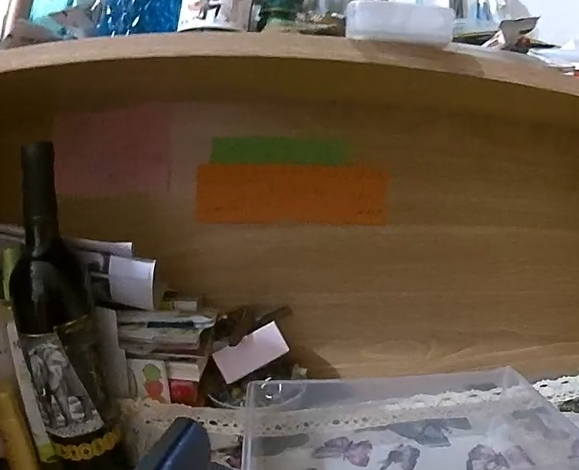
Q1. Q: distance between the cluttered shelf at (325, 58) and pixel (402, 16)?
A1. The distance is about 5.3 centimeters.

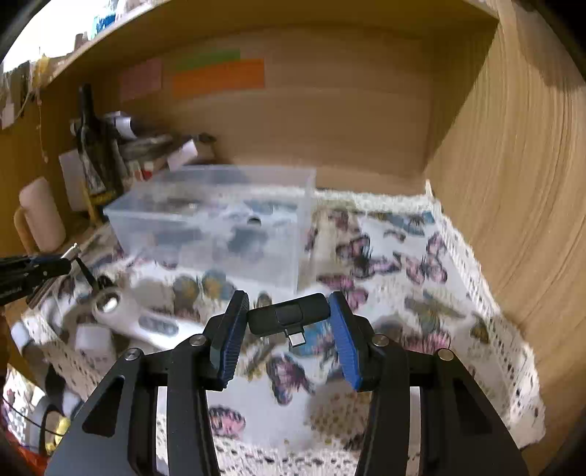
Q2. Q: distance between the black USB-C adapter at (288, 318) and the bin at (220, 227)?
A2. The distance is about 11.8 centimeters.

